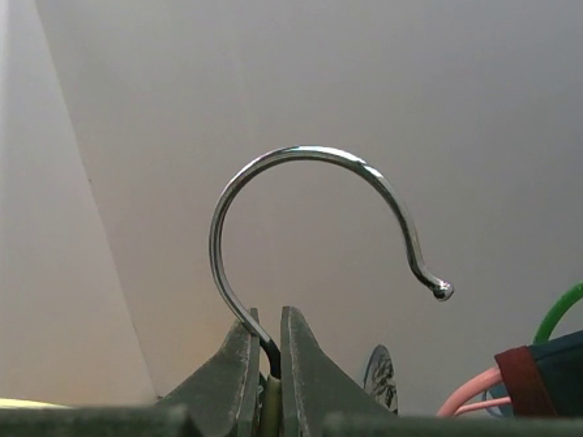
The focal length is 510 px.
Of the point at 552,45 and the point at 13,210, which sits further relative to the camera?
the point at 13,210

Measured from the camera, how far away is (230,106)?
83.3cm

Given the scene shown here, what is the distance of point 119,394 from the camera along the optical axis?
3.489 feet

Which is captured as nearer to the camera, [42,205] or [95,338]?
[42,205]

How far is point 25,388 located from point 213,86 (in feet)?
2.036

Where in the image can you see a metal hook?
[309, 154]

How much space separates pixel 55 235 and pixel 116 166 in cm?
17.3

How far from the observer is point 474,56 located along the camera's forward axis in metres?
0.659

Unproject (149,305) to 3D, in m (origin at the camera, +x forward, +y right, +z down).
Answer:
(1.062, -0.300, 0.184)

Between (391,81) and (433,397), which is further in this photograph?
(433,397)

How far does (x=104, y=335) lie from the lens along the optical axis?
3.393 ft

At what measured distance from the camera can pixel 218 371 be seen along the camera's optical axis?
0.093m

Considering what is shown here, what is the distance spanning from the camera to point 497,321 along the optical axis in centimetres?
74.5

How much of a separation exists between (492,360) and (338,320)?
249mm

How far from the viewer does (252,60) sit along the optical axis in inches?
31.16

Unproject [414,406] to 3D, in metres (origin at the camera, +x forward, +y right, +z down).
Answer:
(0.849, 0.207, 0.317)

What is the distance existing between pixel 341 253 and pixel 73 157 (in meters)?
0.556

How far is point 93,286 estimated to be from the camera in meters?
1.013
